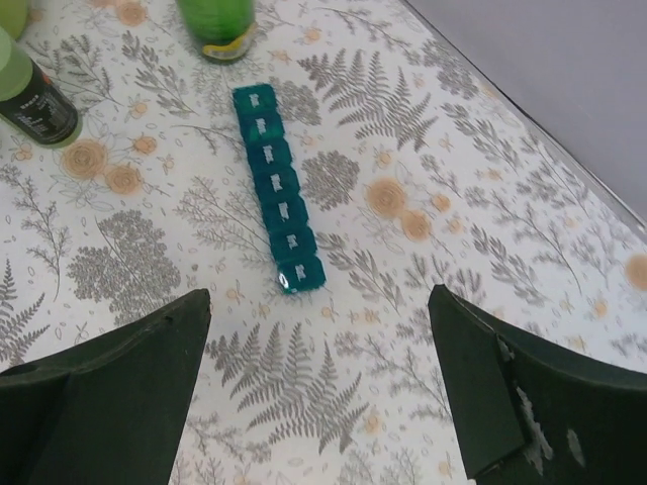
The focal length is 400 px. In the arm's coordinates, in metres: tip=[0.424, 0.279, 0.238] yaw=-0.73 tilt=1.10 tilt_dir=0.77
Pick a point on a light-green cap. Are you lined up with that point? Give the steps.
Light-green cap: at (16, 70)
Where the gripper would land if lowered straight down: (289, 319)
Error right in the image ~ -0.200 m
Error up in the image ~ 0.166 m
Image right, in the arm's axes = (cos(yaw), sin(yaw)) = (cos(-0.73), sin(-0.73)) = (0.745, -0.667)
Image up, in the arm's axes = (-sin(yaw), cos(yaw)) = (0.667, 0.745)
Move = error right * image right + error up * image up = -0.200 * (0.745, -0.667) + 0.166 * (0.667, 0.745) = (-0.038, 0.257) m
Target = tip + move = (0.424, 0.279) + (-0.038, 0.257) = (0.386, 0.536) m
Distance to move = sqrt((-0.038)**2 + 0.257**2) = 0.260 m
Lined up (within 0.02 m)? 0.260 >= 0.02, so no
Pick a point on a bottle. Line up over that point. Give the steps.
Bottle: at (220, 25)
Where the gripper would land if lowered straight down: (289, 319)
Error right in the image ~ -0.068 m
Error up in the image ~ 0.247 m
Image right, in the arm's axes = (cos(yaw), sin(yaw)) = (cos(-0.73), sin(-0.73)) = (0.745, -0.667)
Image up, in the arm's axes = (-sin(yaw), cos(yaw)) = (0.667, 0.745)
Move = error right * image right + error up * image up = -0.068 * (0.745, -0.667) + 0.247 * (0.667, 0.745) = (0.114, 0.229) m
Target = tip + move = (0.424, 0.279) + (0.114, 0.229) = (0.538, 0.508) m
Distance to move = sqrt(0.114**2 + 0.229**2) = 0.256 m
Lined up before moving (within 0.02 m)? 0.256 >= 0.02, so no
